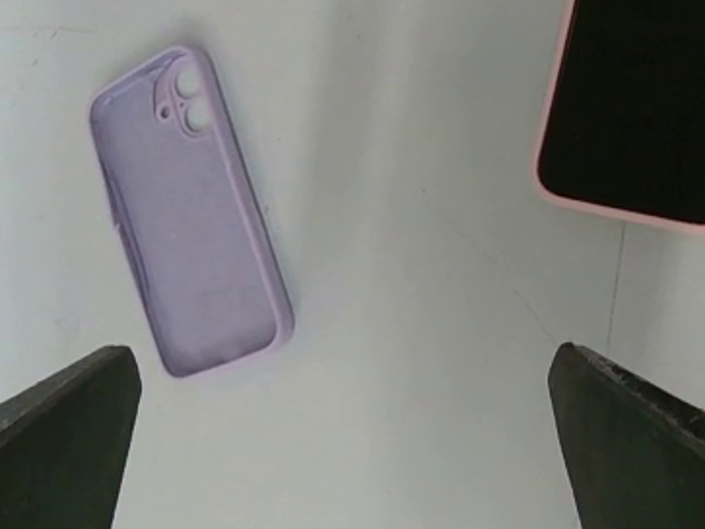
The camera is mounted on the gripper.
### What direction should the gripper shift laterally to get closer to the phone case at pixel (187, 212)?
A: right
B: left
B

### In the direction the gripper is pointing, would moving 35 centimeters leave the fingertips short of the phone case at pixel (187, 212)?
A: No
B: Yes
A

